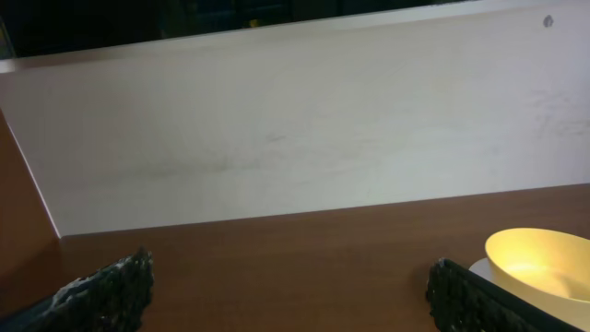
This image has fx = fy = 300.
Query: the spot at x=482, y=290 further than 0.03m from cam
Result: Yes
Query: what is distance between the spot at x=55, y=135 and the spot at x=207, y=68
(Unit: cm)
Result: 34.7cm
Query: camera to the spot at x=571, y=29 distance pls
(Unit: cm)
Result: 54.9cm
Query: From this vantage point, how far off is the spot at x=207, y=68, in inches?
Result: 22.4in
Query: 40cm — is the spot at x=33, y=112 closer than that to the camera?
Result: No
